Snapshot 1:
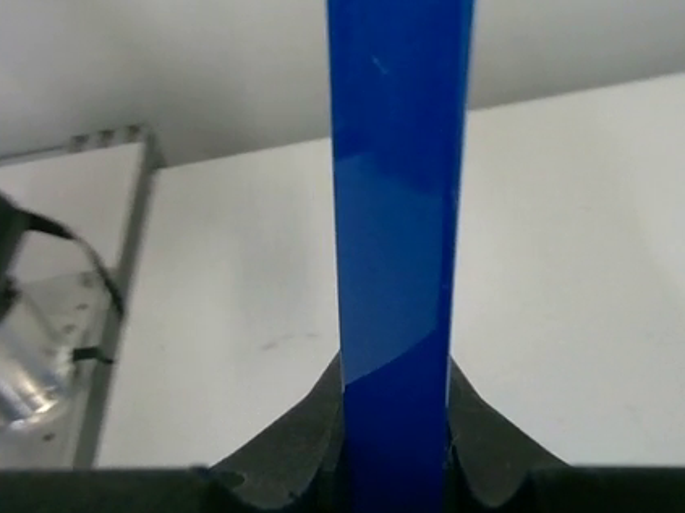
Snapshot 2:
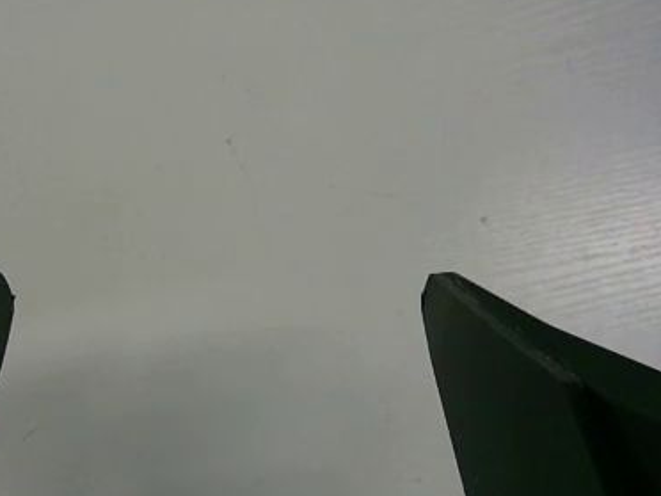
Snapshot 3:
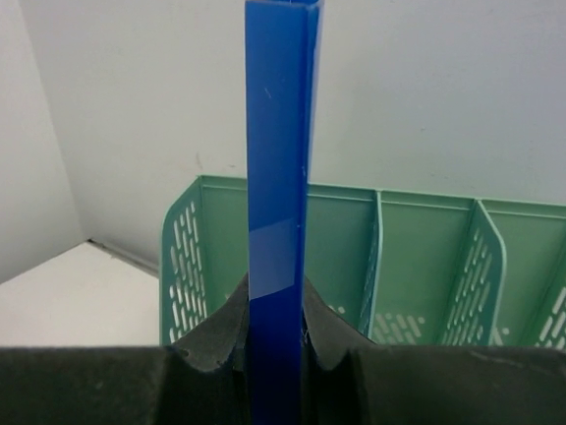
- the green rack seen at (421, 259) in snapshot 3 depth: 0.345 m.
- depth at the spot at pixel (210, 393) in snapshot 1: 0.453 m.
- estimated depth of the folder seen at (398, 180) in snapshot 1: 0.066 m.
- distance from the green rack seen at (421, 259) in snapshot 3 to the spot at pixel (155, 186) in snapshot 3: 0.460 m.
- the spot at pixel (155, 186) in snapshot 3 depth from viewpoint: 0.646 m.
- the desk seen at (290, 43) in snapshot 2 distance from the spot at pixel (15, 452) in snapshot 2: 0.238 m.
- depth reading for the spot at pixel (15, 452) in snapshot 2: 0.324 m.
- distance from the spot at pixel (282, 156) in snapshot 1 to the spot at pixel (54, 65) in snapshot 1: 0.266 m.
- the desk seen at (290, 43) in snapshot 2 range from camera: 0.329 m.
